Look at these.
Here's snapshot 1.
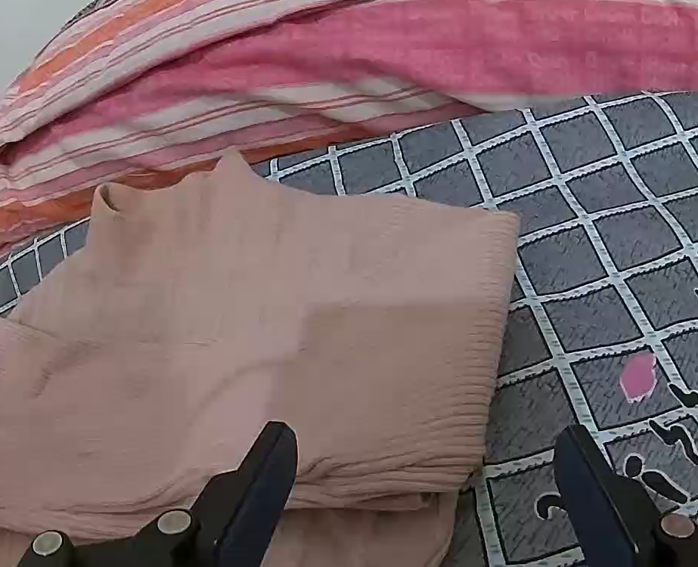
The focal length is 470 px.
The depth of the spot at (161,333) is 24.5 cm.
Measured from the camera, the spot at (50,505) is 16.3 cm away.
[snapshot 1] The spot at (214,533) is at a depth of 7.5 cm.
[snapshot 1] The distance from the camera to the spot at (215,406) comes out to 18.4 cm.
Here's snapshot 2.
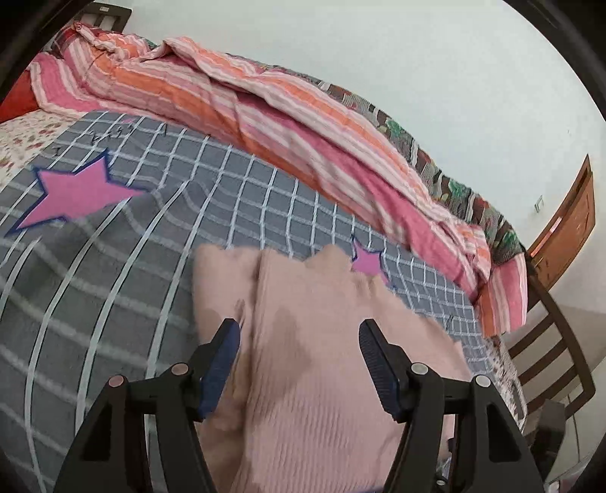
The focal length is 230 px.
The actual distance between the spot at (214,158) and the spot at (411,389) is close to 36.7 cm.
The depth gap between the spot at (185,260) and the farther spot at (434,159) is 40.6 cm.
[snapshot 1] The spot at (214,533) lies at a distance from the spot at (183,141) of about 33.6 cm.
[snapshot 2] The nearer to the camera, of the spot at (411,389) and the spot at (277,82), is the spot at (411,389).
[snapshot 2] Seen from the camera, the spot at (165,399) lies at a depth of 5.5 cm.
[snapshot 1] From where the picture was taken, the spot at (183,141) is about 35.0 cm away.
